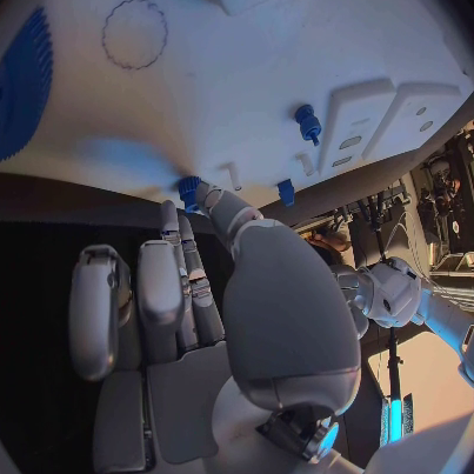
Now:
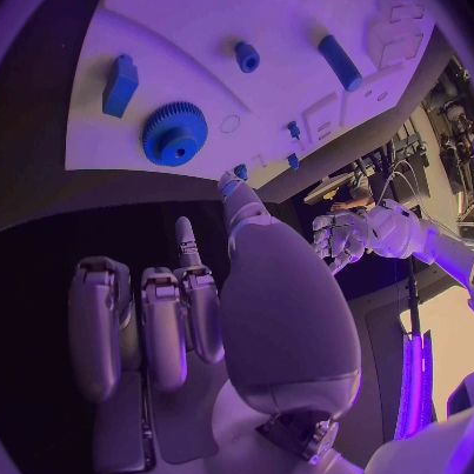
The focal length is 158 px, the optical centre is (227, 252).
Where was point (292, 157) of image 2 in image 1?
[285, 184]
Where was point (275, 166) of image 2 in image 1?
[257, 193]
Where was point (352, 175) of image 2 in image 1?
[331, 219]
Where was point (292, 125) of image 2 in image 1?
[307, 113]
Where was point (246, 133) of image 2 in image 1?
[199, 92]
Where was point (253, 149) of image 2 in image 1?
[219, 149]
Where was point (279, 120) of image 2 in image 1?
[285, 87]
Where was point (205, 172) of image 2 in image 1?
[117, 180]
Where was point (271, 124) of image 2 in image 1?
[265, 89]
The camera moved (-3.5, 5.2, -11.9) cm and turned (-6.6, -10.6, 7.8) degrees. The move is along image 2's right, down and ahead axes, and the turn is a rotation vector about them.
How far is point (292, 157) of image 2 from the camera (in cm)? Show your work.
Match in image 1: (285, 184)
Lens distortion: too large to triangulate
Estimated depth ~ 27.8 cm
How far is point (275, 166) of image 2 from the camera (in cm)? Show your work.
Match in image 1: (257, 193)
Lens distortion: too large to triangulate
Estimated depth ~ 31.0 cm
